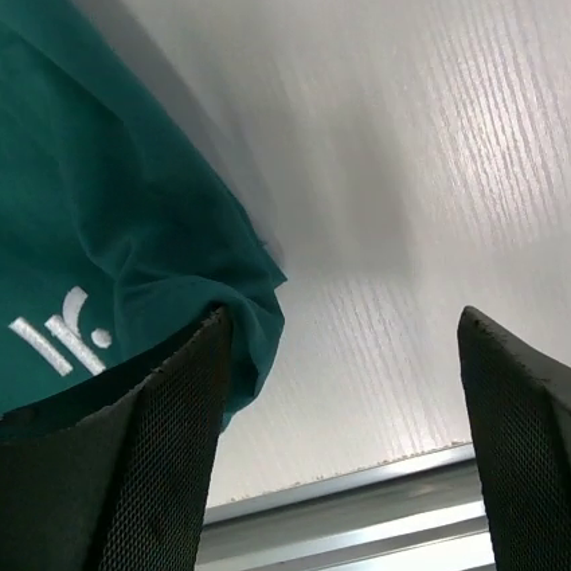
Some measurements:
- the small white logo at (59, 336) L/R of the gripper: left
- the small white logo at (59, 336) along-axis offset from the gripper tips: 2.7 cm
